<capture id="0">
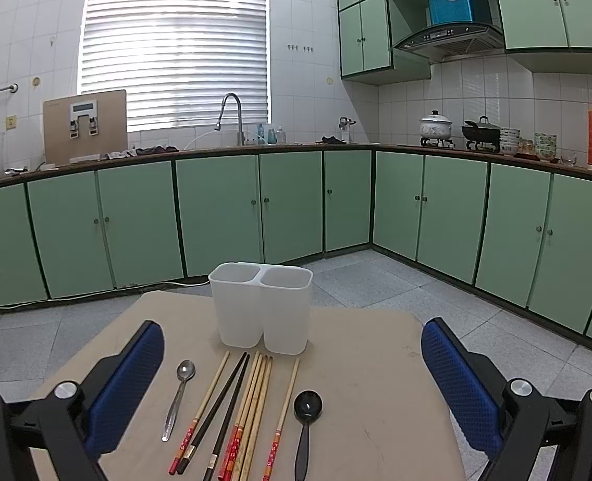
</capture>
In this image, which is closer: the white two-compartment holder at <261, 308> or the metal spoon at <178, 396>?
metal spoon
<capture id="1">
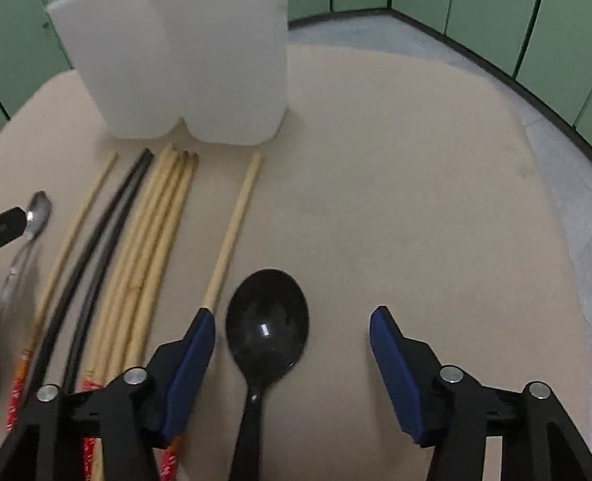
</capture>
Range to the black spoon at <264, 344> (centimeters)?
12.5
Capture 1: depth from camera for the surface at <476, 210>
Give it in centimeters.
16.9
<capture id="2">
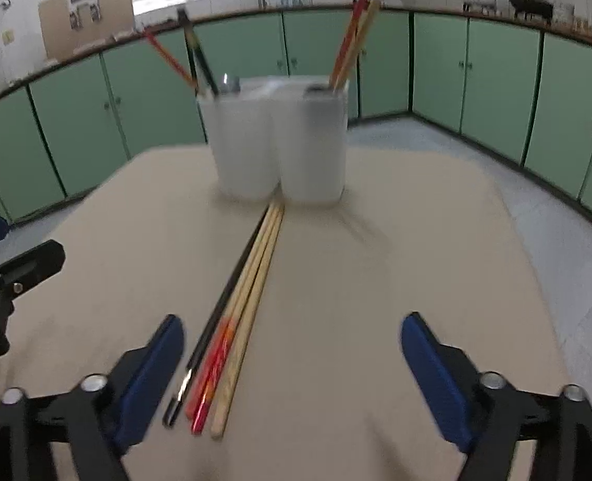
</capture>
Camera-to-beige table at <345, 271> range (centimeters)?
26.0
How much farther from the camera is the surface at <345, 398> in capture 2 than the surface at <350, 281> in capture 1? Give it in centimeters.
2.4
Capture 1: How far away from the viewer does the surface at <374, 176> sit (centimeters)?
18.5
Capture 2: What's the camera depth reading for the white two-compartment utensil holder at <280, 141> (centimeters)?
30.2
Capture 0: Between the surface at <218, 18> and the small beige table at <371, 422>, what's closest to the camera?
small beige table at <371, 422>
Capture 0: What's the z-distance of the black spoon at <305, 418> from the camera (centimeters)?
34.3
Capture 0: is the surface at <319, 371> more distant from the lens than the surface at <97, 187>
Nope
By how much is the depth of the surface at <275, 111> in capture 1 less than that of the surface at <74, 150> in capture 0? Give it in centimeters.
130.8
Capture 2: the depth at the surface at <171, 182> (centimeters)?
41.5
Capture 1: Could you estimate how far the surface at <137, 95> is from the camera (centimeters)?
17.4
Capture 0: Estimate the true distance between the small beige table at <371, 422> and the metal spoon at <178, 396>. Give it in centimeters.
25.1
